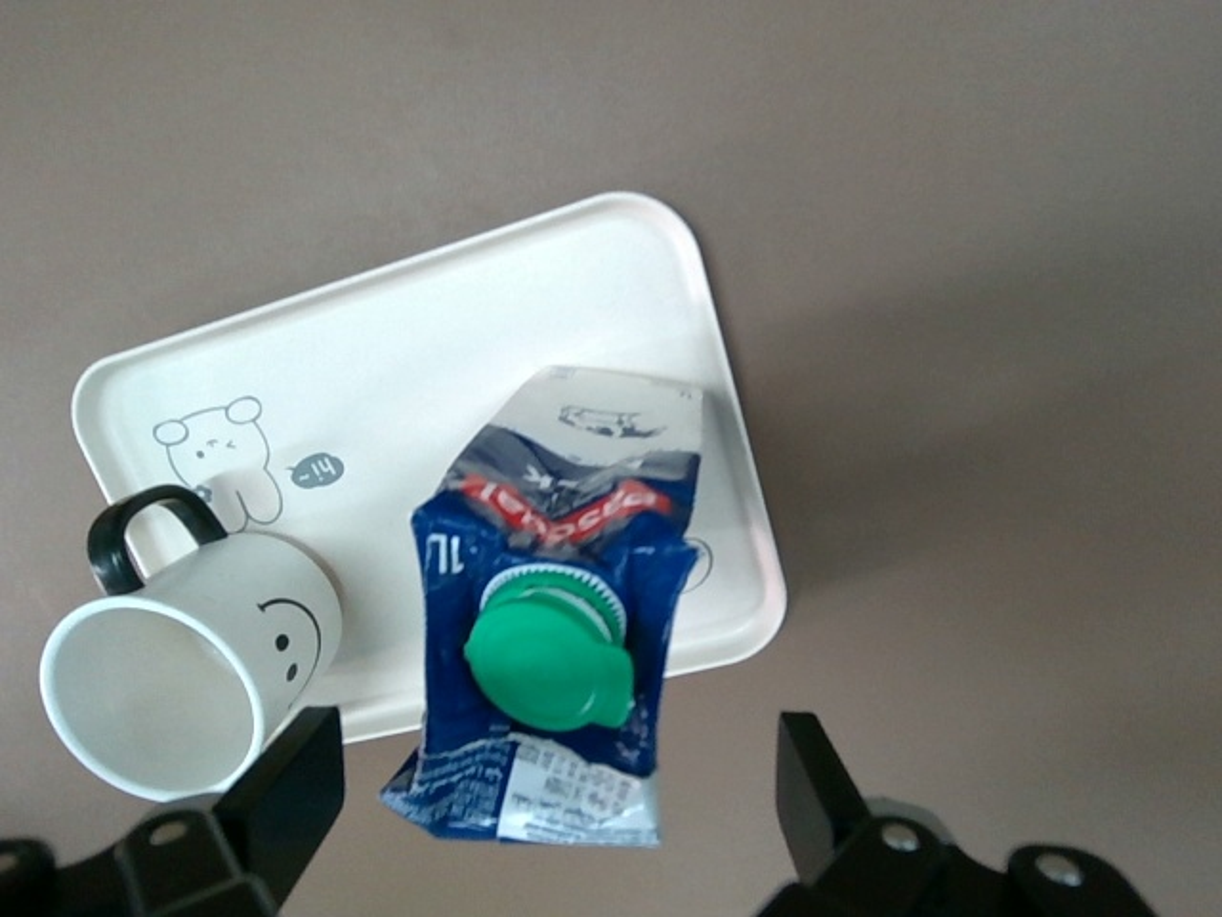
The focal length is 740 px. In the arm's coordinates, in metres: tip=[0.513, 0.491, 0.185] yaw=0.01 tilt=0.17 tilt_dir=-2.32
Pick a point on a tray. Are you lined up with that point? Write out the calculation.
Tray: pixel (333, 400)
Spot straight below the gripper: (567, 730)
Gap right in the picture ≈ -0.143 m
Gap up in the picture ≈ 0.044 m
Picture right, in the arm's axes = (cos(yaw), sin(yaw)) = (cos(0.01), sin(0.01)) = (1.000, 0.010)
Picture up, in the arm's axes = (-sin(yaw), cos(yaw)) = (-0.010, 1.000)
Move = gap right · picture right + gap up · picture up = -0.143 · (1.000, 0.010) + 0.044 · (-0.010, 1.000) = (-0.143, 0.043) m
New position = tip + move = (0.513, 0.491) + (-0.143, 0.043) = (0.370, 0.534) m
Distance to move = √((-0.143)² + 0.043²) = 0.149 m
Lined up (within 0.02 m)? 0.149 ≥ 0.02, so no
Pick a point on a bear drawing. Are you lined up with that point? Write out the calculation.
Bear drawing: pixel (218, 449)
Spot straight below the gripper: (567, 730)
Gap right in the picture ≈ -0.205 m
Gap up in the picture ≈ 0.019 m
Picture right, in the arm's axes = (cos(yaw), sin(yaw)) = (cos(0.01), sin(0.01)) = (1.000, 0.010)
Picture up, in the arm's axes = (-sin(yaw), cos(yaw)) = (-0.010, 1.000)
Move = gap right · picture right + gap up · picture up = -0.205 · (1.000, 0.010) + 0.019 · (-0.010, 1.000) = (-0.205, 0.017) m
New position = tip + move = (0.513, 0.491) + (-0.205, 0.017) = (0.308, 0.508) m
Distance to move = √((-0.205)² + 0.017²) = 0.206 m
Lined up (within 0.02 m)? 0.206 ≥ 0.02, so no
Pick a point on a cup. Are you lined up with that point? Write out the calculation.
Cup: pixel (172, 677)
Spot straight below the gripper: (567, 730)
Gap right in the picture ≈ -0.218 m
Gap up in the picture ≈ -0.083 m (measured in the arm's xy plane; from this camera angle, the point appears above the landing spot)
Picture right, in the arm's axes = (cos(yaw), sin(yaw)) = (cos(0.01), sin(0.01)) = (1.000, 0.010)
Picture up, in the arm's axes = (-sin(yaw), cos(yaw)) = (-0.010, 1.000)
Move = gap right · picture right + gap up · picture up = -0.218 · (1.000, 0.010) + (-0.083) · (-0.010, 1.000) = (-0.217, -0.085) m
New position = tip + move = (0.513, 0.491) + (-0.217, -0.085) = (0.296, 0.406) m
Distance to move = √((-0.217)² + (-0.085)²) = 0.233 m
Lined up (within 0.02 m)? 0.233 ≥ 0.02, so no
